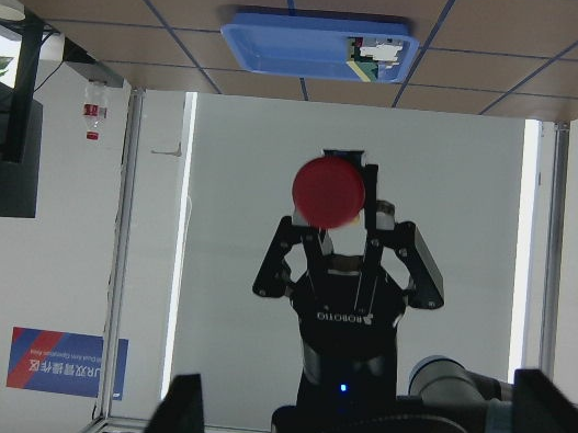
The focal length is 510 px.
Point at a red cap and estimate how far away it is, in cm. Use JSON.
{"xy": [328, 184], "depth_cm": 35.6}
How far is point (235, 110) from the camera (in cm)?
255.8
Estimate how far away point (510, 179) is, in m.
2.482
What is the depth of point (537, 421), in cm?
12.9
